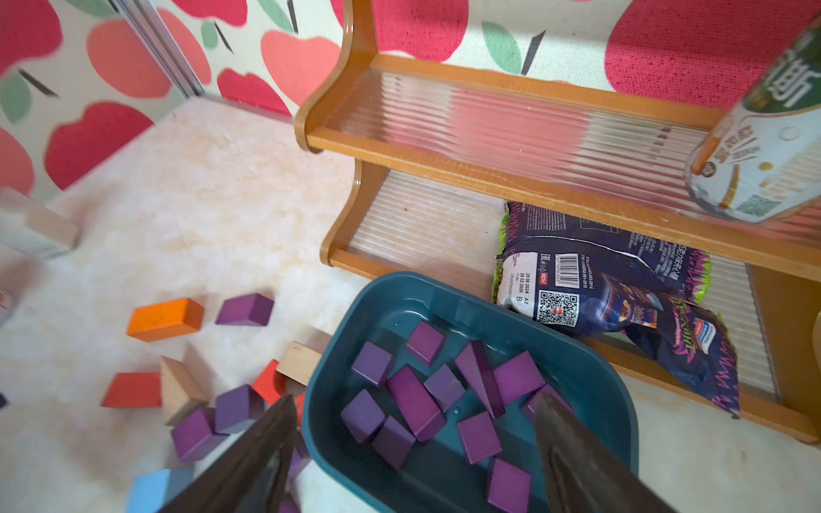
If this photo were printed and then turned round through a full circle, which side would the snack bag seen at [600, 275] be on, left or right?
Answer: right
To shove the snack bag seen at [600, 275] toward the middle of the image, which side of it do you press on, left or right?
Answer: right
